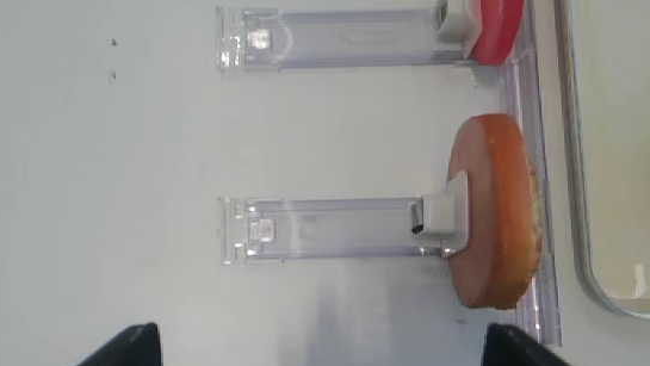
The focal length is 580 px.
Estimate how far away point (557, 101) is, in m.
0.343
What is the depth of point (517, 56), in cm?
34.7
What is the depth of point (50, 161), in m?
0.337
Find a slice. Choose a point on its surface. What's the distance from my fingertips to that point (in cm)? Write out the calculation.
Where the fingertips would meet: at (322, 346), depth ≈ 12.1 cm
Slice: at (491, 271), depth ≈ 24.7 cm
Forward = object depth − fingertip depth = 24.7 − 12.1 = 12.6 cm
Right of the fingertips ≈ 7.3 cm
Down from the fingertips ≈ -0.3 cm
Total distance = √(forward² + right² + down²) = √(12.6² + 7.3² + (-0.3)²) = 14.6 cm
